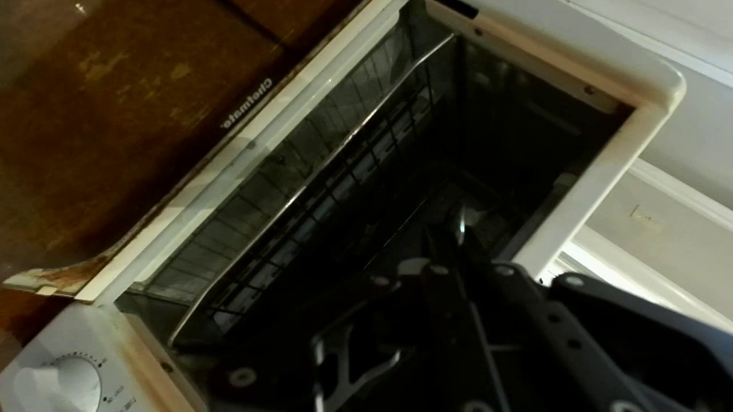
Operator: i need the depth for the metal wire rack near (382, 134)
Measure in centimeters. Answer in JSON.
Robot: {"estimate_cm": 33.5}
